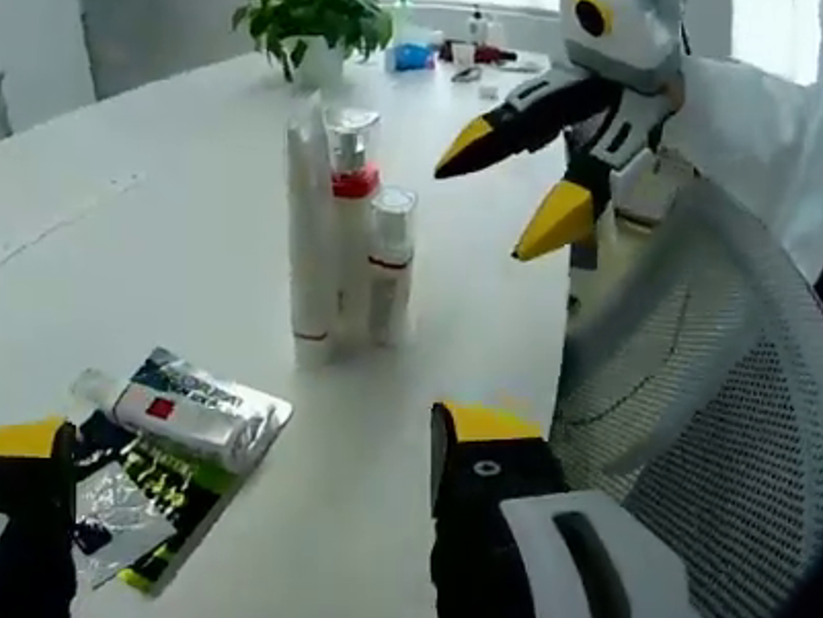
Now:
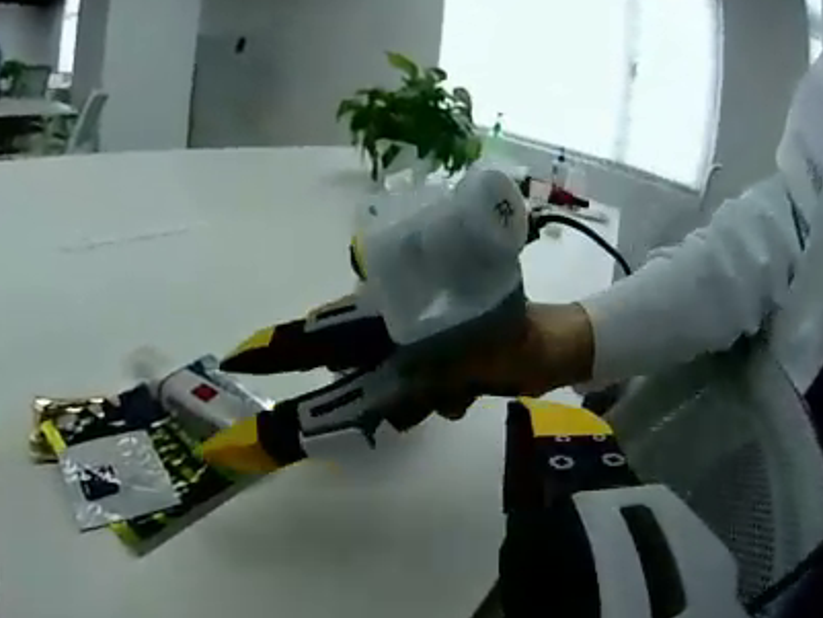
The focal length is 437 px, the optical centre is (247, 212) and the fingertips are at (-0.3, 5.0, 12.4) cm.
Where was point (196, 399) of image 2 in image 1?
[153, 418]
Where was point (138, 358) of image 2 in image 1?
[85, 384]
